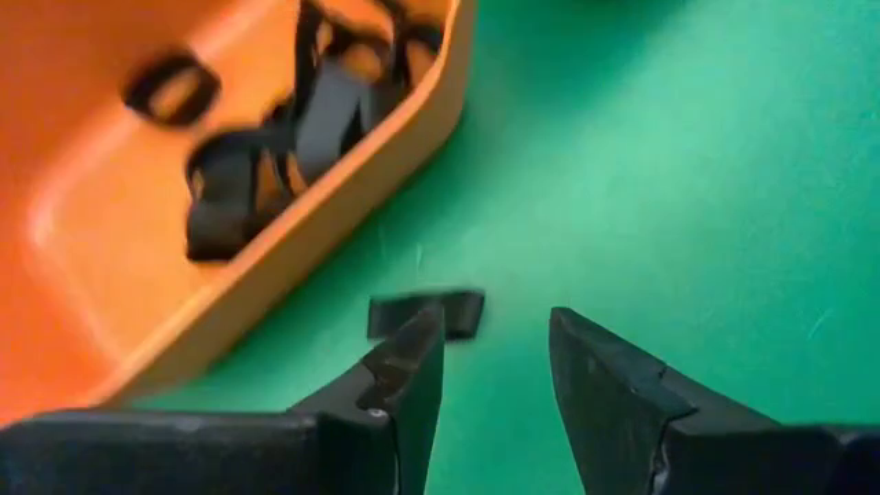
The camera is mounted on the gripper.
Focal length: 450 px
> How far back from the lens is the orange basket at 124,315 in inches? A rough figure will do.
9 inches
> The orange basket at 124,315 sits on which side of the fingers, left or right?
left
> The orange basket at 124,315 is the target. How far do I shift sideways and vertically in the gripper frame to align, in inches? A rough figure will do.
left by 7 inches / down by 2 inches
